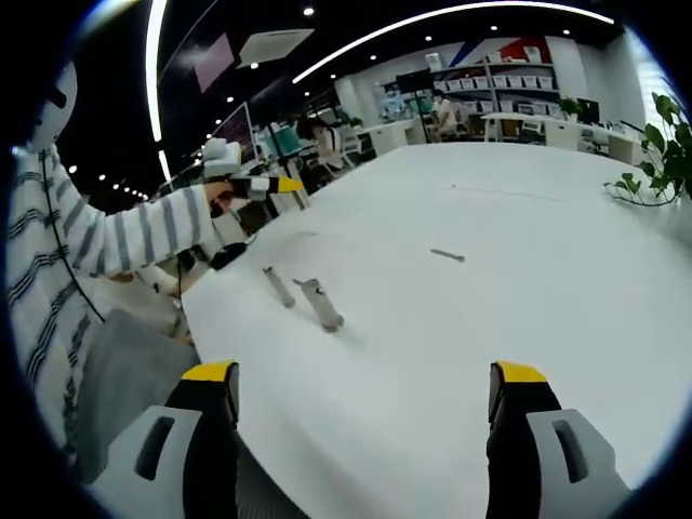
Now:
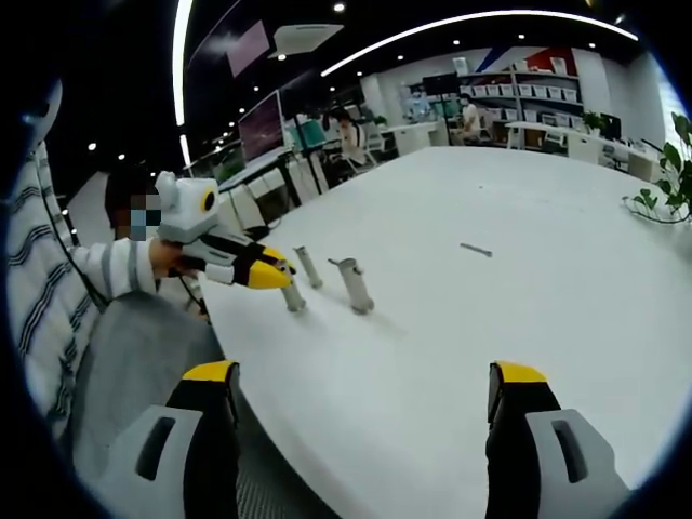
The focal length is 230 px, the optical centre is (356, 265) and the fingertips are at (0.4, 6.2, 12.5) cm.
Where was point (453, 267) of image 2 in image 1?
[423, 275]
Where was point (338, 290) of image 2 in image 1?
[307, 309]
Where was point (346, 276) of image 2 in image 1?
[310, 296]
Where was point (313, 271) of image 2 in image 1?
[283, 290]
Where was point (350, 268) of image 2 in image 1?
[314, 289]
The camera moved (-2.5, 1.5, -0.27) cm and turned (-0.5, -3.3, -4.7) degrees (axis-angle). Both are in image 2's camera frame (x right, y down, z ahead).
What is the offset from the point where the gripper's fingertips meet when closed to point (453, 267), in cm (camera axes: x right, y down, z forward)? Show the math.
Match in image 1: (423, 275)
Lens distortion: too large to triangulate
Depth by eye ≈ 28.0 cm
Right of the camera ≈ 12.5 cm
Down from the camera ≈ 0.2 cm
From the fingertips = (right, down, depth) - fingertips = (12.5, 0.2, 28.0) - (0.4, 6.2, 12.5) = (12.1, -6.0, 15.5) cm
If I closed now, would that point be between the fingertips? no
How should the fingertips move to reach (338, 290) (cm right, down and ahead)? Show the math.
Match in image 1: (307, 309)
Lens distortion: too large to triangulate
Depth by eye ≈ 30.6 cm
Right of the camera = (x - centre x) × depth / focal length = (338 - 356) × 30.6 / 230 = -2.4 cm
Down from the camera = (y - centre y) × depth / focal length = (290 - 265) × 30.6 / 230 = 3.3 cm
From the fingertips = (right, down, depth) - fingertips = (-2.4, 3.3, 30.6) - (0.4, 6.2, 12.5) = (-2.8, -2.9, 18.1) cm
If I closed now, would that point be between the fingertips? no
